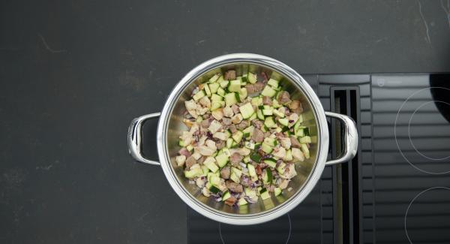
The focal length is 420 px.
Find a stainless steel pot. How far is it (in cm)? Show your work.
Pixel: (303, 168)
Edge pixels: (130, 137), (357, 143)
Size in pixels = √((357 - 130)² + (143 - 137)²) = 227 px
Real size ≈ 39.4 cm
Depth = focal length · real size / size in pixels = 420 · 39.4 / 227 = 72.9 cm
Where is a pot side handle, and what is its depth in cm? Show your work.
Pixel: (346, 138)
Edge pixels: (344, 115), (346, 161)
Size in pixels = √((346 - 344)² + (161 - 115)²) = 46 px
Real size ≈ 7.8 cm
Depth = focal length · real size / size in pixels = 420 · 7.8 / 46 = 71.2 cm
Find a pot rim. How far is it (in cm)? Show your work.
Pixel: (275, 209)
Edge pixels: (239, 224), (247, 53)
Size in pixels = √((247 - 239)² + (224 - 53)²) = 171 px
Real size ≈ 29.3 cm
Depth = focal length · real size / size in pixels = 420 · 29.3 / 171 = 72.0 cm
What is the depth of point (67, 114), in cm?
90.3
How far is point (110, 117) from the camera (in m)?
0.898
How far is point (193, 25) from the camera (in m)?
0.889
